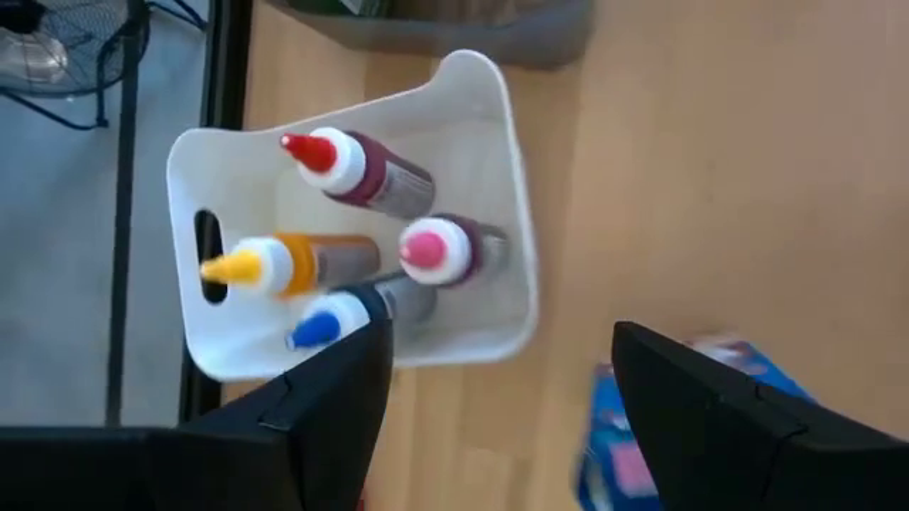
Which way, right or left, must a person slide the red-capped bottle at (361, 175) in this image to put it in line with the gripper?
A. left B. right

B

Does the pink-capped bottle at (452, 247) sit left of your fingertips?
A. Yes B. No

A

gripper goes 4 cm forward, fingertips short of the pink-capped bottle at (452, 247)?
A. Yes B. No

A

